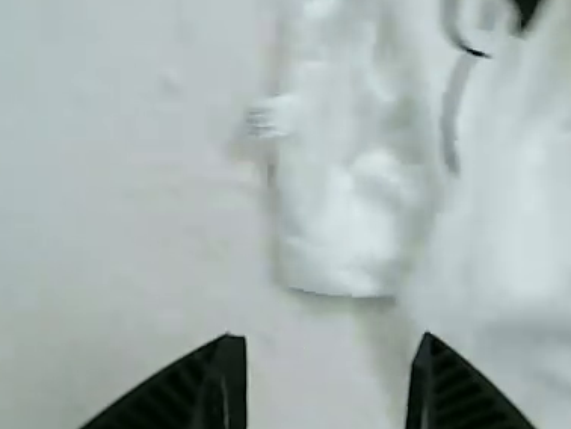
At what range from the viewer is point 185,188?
0.279m

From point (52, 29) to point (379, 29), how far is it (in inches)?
5.39

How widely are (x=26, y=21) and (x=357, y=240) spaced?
0.167 meters

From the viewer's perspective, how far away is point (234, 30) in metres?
0.269

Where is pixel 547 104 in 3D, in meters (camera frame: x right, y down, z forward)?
(0.090, -0.037, 0.240)

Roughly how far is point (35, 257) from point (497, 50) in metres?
0.208

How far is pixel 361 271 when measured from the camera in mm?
262

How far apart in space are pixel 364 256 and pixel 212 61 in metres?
0.097

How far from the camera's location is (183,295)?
283 millimetres

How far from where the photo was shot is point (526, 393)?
0.248m

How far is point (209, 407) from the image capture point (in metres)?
0.116

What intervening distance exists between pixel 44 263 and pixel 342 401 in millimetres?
144

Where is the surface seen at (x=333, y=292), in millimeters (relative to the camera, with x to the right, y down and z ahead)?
(19, 30, 266)

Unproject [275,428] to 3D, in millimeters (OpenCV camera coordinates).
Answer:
(-4, 88, 276)

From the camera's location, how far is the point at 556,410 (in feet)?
0.805

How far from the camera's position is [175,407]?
4.29 inches

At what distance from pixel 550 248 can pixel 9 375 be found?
0.240m

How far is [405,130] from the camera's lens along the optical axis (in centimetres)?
25.4
